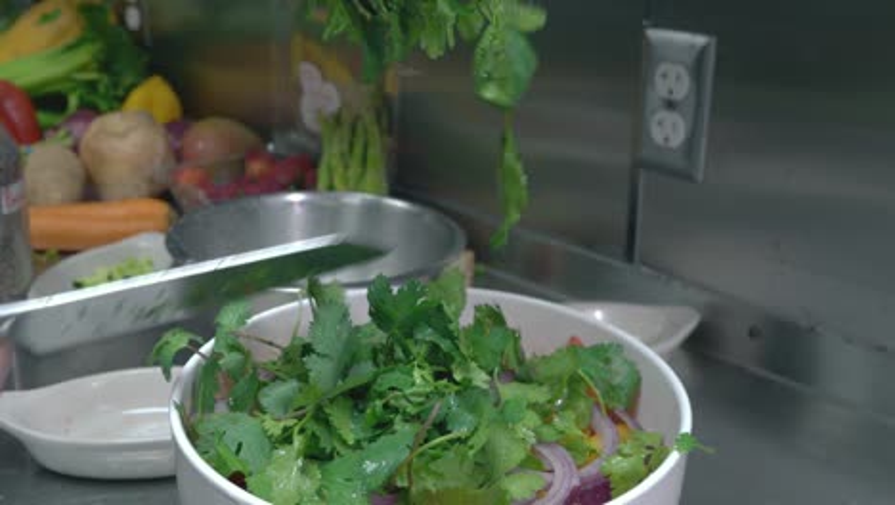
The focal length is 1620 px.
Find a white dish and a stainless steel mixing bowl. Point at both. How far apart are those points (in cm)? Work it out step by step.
White dish: pixel (100, 261), depth ≈ 151.4 cm
Stainless steel mixing bowl: pixel (326, 217), depth ≈ 151.6 cm
Difference across the image ≈ 21.5 cm
Depth difference = 151.6 - 151.4 = 0.2 cm
Straight-line distance = √(difference across the image² + depth difference²) = √(21.5² + 0.2²) = 21.5 cm
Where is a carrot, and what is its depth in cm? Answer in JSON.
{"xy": [96, 222], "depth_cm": 159.6}
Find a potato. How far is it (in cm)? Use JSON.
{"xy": [127, 155], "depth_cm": 166.6}
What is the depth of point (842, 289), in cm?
126.5
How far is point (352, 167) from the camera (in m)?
1.57
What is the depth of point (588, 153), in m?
1.42
